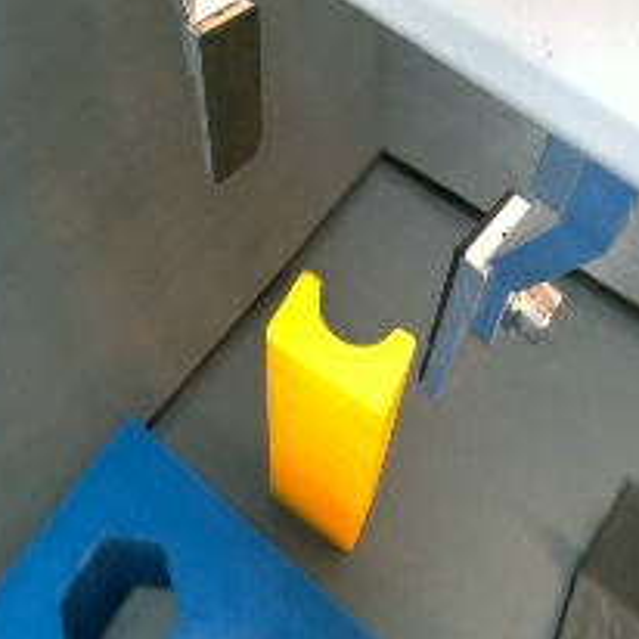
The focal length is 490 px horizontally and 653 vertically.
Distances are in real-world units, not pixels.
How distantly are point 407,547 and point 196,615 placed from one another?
0.367 ft

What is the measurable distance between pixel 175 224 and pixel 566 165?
0.712ft

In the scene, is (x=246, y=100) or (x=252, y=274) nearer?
(x=246, y=100)

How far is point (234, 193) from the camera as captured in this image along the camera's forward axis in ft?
0.961

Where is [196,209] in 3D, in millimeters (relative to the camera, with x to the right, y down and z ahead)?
(-70, -47, 276)

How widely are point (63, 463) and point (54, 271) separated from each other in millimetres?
70

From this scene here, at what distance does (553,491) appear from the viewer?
0.260m

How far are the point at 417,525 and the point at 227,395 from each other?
4.55 inches

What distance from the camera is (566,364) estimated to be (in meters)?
0.302

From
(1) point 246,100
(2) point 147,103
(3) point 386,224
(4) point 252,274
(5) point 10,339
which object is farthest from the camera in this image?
(3) point 386,224

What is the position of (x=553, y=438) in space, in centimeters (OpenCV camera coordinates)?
(13.1, 5.0, 27.6)

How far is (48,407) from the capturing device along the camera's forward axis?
0.731ft

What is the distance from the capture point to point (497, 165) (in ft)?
1.139

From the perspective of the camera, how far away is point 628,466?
0.885 ft

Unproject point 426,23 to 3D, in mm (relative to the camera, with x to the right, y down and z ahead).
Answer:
(17, -36, 81)

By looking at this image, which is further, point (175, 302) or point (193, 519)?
point (175, 302)

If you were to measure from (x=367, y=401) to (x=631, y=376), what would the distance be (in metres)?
0.221

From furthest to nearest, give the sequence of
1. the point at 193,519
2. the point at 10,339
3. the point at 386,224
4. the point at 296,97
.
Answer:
the point at 386,224
the point at 296,97
the point at 10,339
the point at 193,519

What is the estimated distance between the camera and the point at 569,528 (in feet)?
0.821

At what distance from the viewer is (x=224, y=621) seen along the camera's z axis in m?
0.171

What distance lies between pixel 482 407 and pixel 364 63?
8.27 inches

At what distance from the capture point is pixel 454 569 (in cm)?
23.6

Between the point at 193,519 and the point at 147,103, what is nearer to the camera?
the point at 193,519
